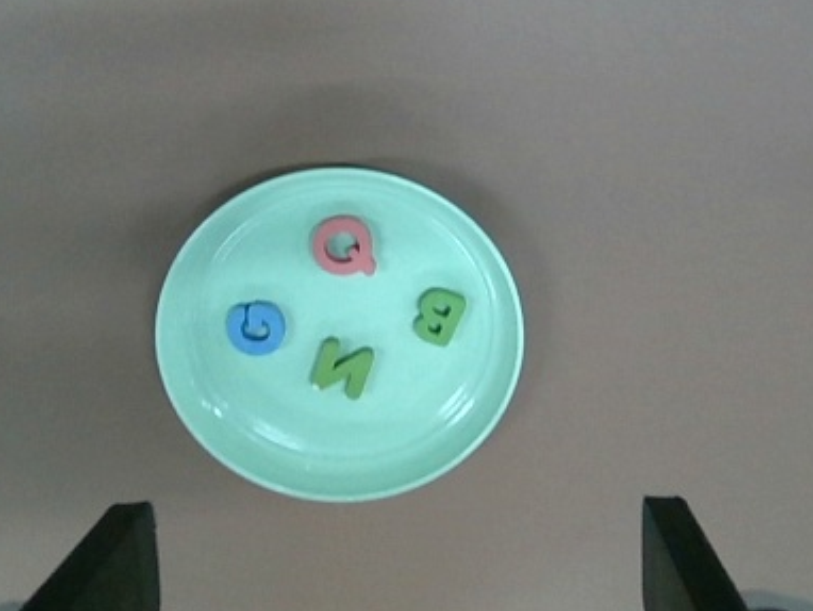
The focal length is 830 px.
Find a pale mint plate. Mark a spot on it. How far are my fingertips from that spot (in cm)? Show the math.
Where the fingertips would meet: pixel (399, 514), depth ≈ 16.4 cm
Pale mint plate: pixel (343, 322), depth ≈ 46.8 cm
Ahead = object depth - fingertip depth = 46.8 - 16.4 = 30.4 cm
Right of the fingertips ≈ -5.2 cm
Down from the fingertips ≈ 0.2 cm
Straight-line distance = √(ahead² + right² + down²) = √(30.4² + (-5.2)² + 0.2²) = 30.8 cm
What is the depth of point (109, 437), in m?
0.483
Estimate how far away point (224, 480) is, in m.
0.498
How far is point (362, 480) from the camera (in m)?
0.482
